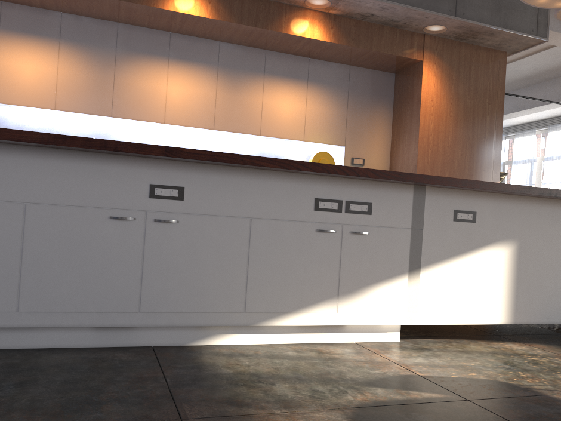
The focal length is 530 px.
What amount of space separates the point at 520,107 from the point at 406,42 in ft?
24.0

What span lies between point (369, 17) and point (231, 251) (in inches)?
136

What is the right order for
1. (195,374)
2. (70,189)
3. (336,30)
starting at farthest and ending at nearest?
(336,30), (70,189), (195,374)

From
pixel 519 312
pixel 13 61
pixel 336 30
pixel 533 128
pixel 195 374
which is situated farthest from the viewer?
pixel 533 128

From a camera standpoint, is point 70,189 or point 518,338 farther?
point 518,338

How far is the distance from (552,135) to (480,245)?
12648 millimetres

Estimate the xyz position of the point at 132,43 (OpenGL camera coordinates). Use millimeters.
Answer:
(-1409, 1587, -5091)

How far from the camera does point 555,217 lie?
11.0ft

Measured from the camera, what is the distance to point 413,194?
9.87 ft

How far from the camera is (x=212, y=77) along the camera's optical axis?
5334mm

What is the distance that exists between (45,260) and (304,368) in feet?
4.13

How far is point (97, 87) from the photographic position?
4.99m

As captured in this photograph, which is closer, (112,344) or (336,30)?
(112,344)

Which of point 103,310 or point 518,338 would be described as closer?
point 103,310

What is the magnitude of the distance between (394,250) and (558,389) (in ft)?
3.50

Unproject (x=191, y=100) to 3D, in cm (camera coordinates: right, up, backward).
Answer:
(-88, 108, -527)

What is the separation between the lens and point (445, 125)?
18.3 ft

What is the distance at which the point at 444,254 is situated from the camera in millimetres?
3081

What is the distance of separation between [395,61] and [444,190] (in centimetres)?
292

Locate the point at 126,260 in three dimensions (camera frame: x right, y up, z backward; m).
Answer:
(-0.72, -0.24, -2.51)

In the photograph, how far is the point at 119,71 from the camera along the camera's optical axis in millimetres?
5051

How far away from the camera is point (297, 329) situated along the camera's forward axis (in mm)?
2841

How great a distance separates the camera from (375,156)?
19.4 feet
